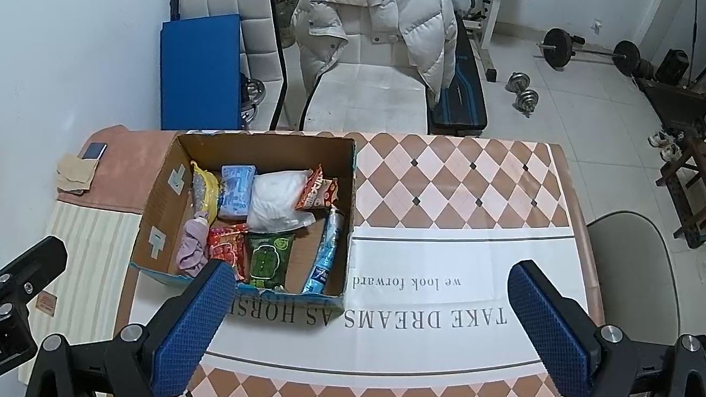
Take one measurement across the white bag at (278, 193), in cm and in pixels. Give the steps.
Physical span ≈ 10.0 cm
Edge pixels: (277, 172), (281, 232)
Apparent span = √((281 - 277)² + (232 - 172)²) = 60 px
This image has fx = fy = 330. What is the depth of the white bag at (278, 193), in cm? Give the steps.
Distance = focal length · physical span / apparent span = 330 · 10.0 / 60 = 55.0 cm
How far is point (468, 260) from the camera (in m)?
0.522
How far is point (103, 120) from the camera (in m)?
0.716
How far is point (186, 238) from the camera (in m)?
0.467
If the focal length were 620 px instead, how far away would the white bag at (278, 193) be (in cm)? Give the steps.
Distance = focal length · physical span / apparent span = 620 · 10.0 / 60 = 103.3 cm
